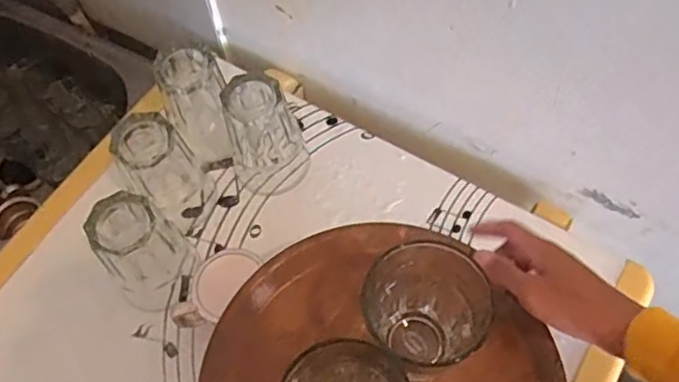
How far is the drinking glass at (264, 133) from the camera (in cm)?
67.7
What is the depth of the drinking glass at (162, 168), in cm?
65.9
